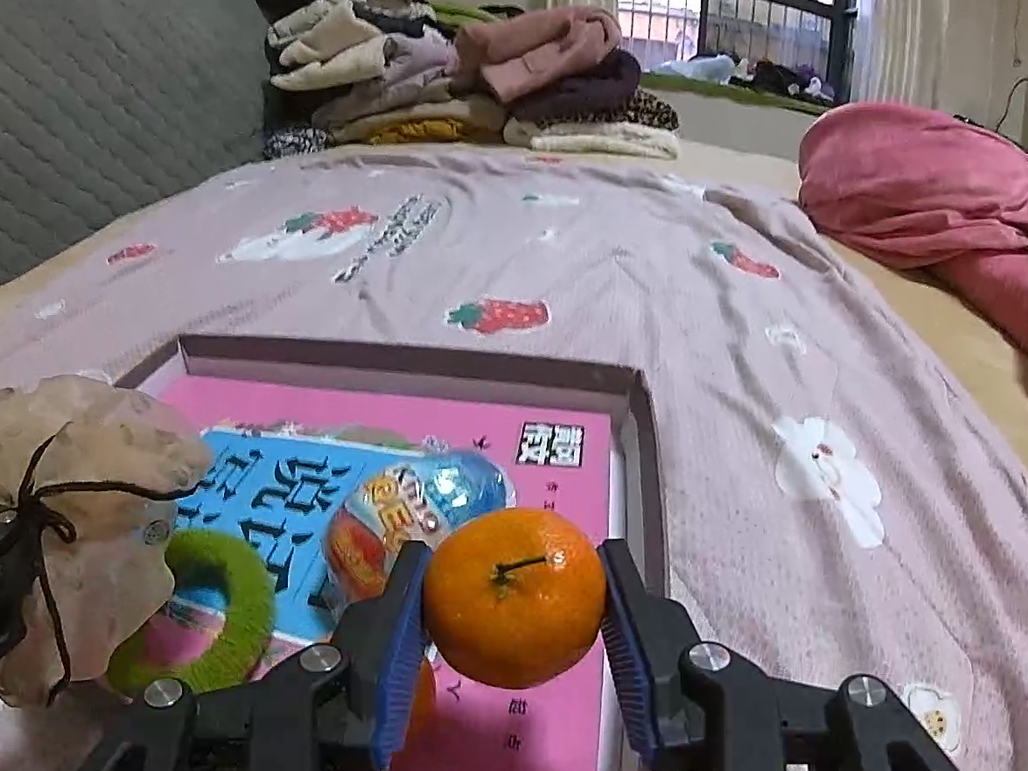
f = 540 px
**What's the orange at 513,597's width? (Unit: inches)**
1.4

